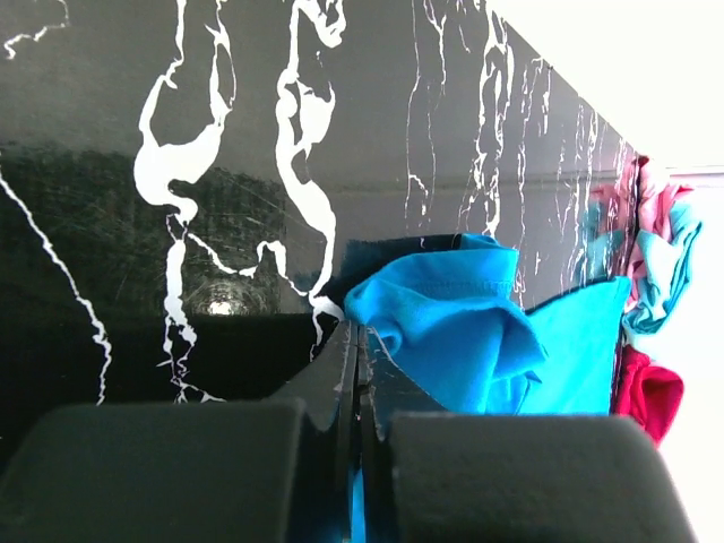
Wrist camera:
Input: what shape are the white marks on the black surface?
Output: They're jagged, branching streaks that widen into blobs in places.
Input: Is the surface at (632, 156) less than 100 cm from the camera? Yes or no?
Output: yes
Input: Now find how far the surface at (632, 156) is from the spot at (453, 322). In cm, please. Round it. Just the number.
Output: 53
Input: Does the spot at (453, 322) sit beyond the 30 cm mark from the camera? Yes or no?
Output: no
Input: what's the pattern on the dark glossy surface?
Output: It has irregular white marble-like veins running across black.
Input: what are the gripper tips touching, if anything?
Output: bright blue fabric
